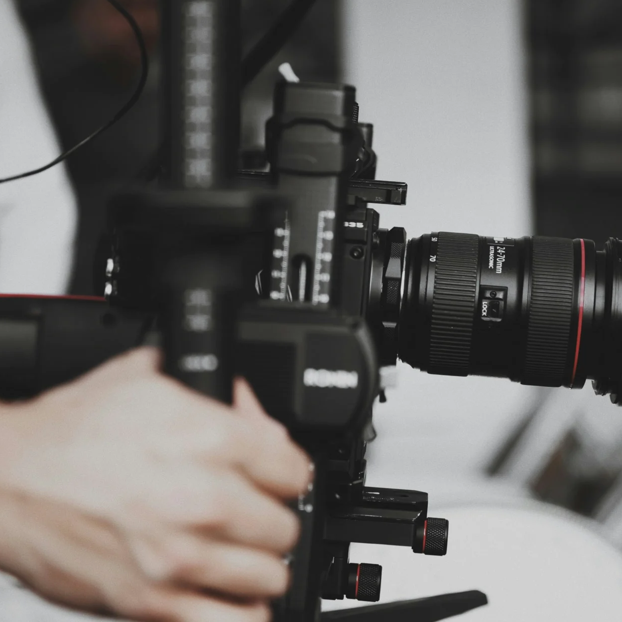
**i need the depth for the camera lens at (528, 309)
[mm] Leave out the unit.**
641

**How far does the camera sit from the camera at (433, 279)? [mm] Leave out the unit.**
631

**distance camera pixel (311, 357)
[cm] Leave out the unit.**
45.7

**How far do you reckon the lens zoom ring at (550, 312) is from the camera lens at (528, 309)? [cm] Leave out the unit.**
1.5

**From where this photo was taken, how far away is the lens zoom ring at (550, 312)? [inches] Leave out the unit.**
24.9

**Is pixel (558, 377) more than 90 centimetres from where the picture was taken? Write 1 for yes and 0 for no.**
0

